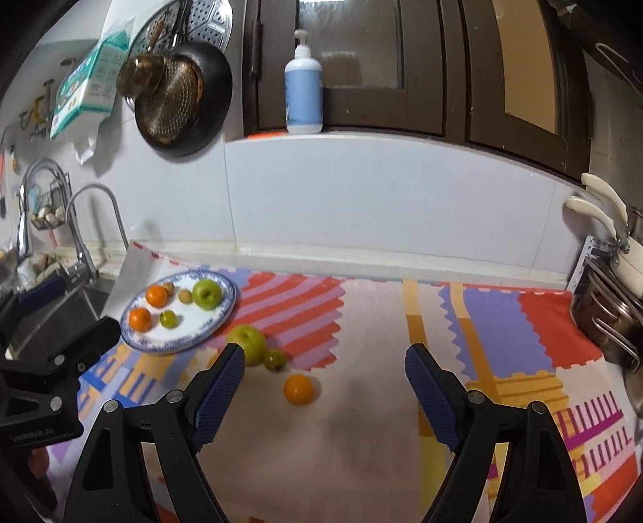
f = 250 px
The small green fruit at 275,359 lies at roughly 26.7 centimetres from the camera.
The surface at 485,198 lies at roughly 33.0 centimetres from the camera.
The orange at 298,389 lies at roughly 23.0 centimetres from the camera.
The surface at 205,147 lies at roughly 35.5 centimetres from the camera.
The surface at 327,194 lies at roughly 37.7 centimetres from the camera.
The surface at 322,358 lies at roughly 29.8 centimetres from the camera.
